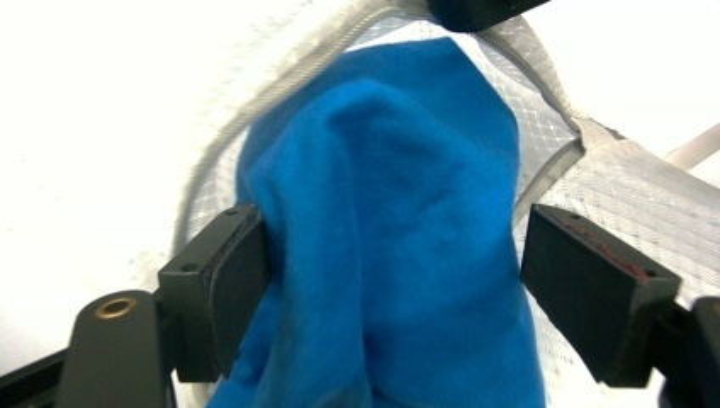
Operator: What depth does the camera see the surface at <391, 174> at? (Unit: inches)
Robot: 3.7 inches
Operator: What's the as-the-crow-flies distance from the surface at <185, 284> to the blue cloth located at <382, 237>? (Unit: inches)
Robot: 1.9 inches
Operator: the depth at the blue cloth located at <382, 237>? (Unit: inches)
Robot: 3.7 inches
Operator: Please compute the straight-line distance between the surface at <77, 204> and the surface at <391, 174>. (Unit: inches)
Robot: 6.9 inches
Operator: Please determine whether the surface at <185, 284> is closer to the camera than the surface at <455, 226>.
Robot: yes
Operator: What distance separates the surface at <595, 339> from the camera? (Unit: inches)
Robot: 2.7 inches
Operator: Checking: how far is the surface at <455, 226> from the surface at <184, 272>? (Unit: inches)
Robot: 2.5 inches
